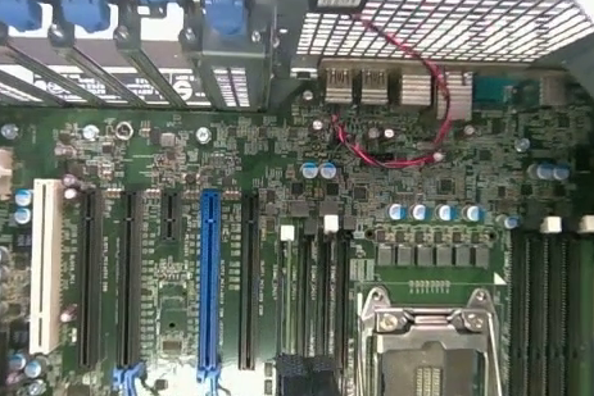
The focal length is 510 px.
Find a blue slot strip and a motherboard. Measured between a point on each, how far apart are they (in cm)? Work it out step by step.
Blue slot strip: at (209, 200), depth ≈ 26.0 cm
Motherboard: at (175, 251), depth ≈ 26.5 cm
Gap in the image plane ≈ 3.3 cm
Depth gap = 26.5 - 26.0 = 0.5 cm
Total distance = √(gap in the image plane² + depth gap²) = √(3.3² + 0.5²) = 3.3 cm
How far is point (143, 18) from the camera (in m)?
0.158
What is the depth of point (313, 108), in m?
0.269
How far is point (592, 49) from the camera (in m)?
0.203
